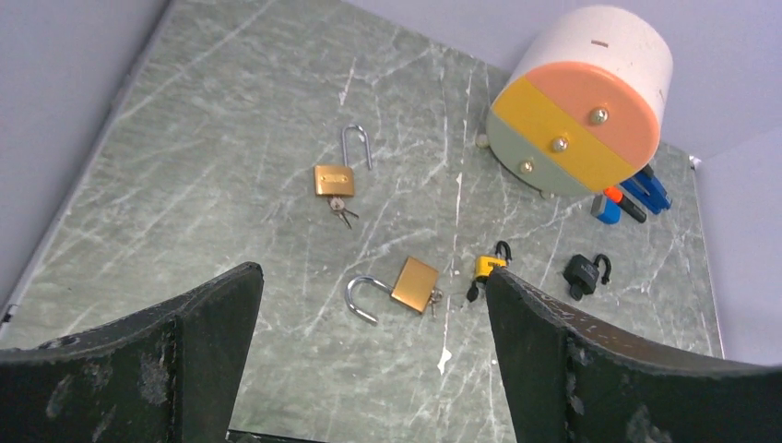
In this image, the depth of the key at <340, 211> is roughly 58.4 cm.
Lining my fingers up with the brass padlock at <414, 291> takes a sideways move of 3.9 cm to the right.
With respect to the fingers, the key at <340, 211> is located on the left.
Ignoring sideways offset, the brass padlock at <414, 291> is ahead of the fingertips along the tool axis by 20.5 cm.
